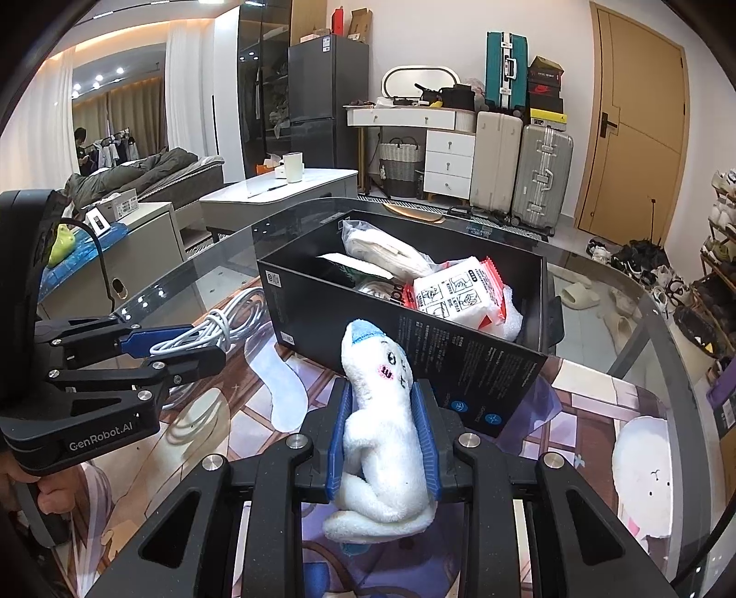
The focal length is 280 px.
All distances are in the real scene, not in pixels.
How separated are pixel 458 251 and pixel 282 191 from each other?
95.2 centimetres

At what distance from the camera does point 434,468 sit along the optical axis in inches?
2.89

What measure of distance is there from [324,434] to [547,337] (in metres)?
0.108

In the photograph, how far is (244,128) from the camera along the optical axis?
2.188 metres

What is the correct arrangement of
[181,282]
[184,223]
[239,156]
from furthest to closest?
[239,156] > [184,223] > [181,282]

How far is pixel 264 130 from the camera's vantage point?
7.159ft

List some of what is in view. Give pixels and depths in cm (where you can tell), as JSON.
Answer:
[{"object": "matte black cardboard box", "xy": [414, 341], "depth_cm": 14.1}, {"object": "black cable", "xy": [102, 267]}]

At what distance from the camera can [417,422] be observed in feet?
0.329

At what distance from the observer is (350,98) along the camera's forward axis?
1.765 meters

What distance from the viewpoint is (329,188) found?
1074mm

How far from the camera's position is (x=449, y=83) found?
1552 mm

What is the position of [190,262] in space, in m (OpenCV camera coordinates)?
(-0.283, -0.083, 0.342)

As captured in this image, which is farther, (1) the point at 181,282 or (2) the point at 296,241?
(1) the point at 181,282

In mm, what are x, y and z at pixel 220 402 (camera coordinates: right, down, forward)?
(-111, 57, 166)

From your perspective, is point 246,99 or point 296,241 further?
point 246,99

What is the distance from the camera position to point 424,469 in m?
0.085

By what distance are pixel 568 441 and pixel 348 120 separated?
232.1cm

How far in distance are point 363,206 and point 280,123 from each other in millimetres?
2395
